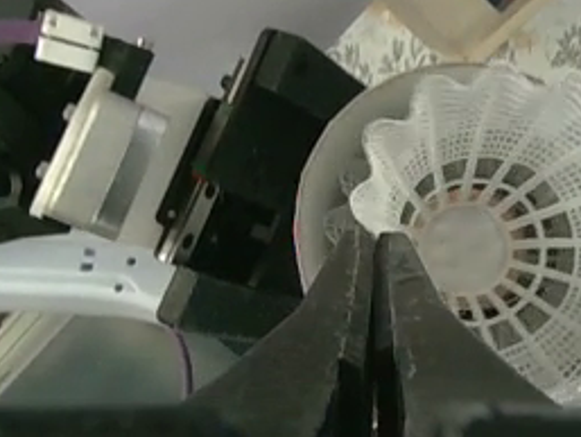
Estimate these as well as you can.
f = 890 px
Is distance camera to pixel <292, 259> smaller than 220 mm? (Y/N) N
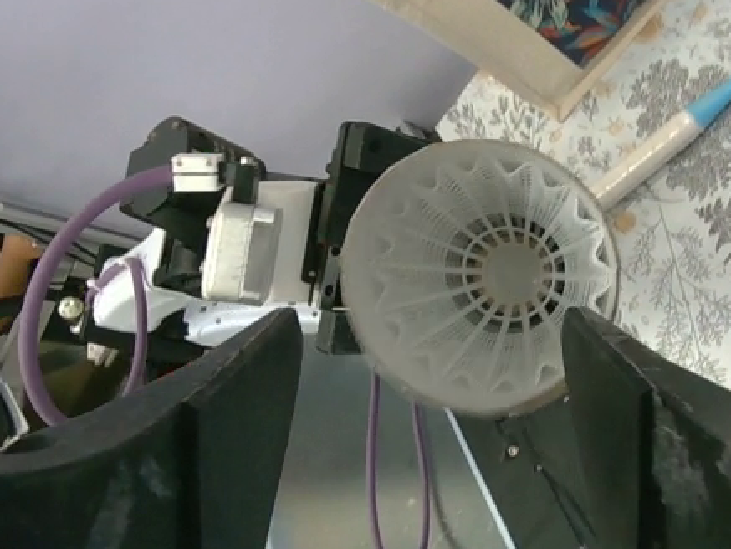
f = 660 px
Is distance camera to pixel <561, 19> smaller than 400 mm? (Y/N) N
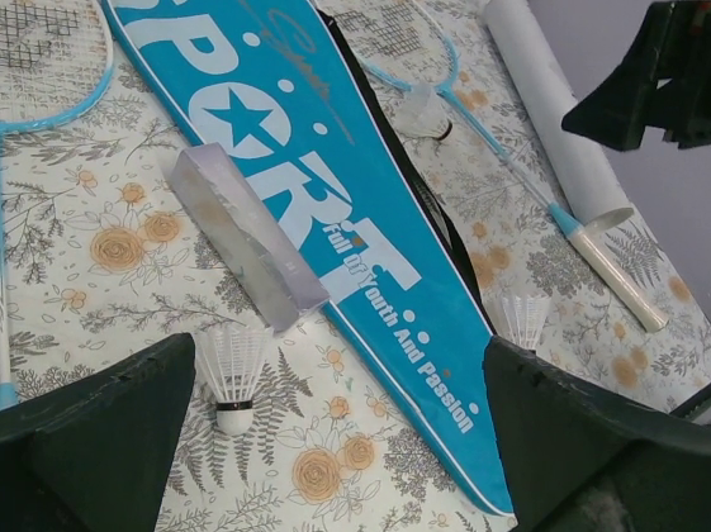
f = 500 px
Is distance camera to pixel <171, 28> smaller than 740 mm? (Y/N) Y
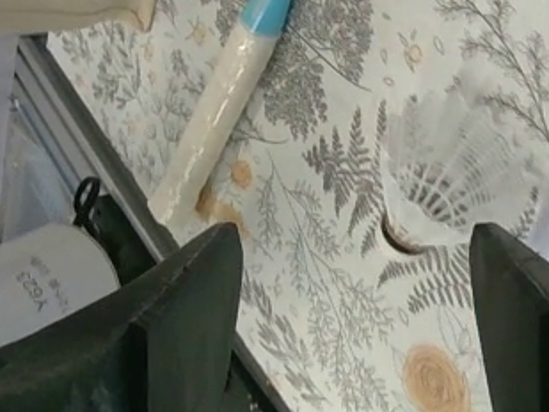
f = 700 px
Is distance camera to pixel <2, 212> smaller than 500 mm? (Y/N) N
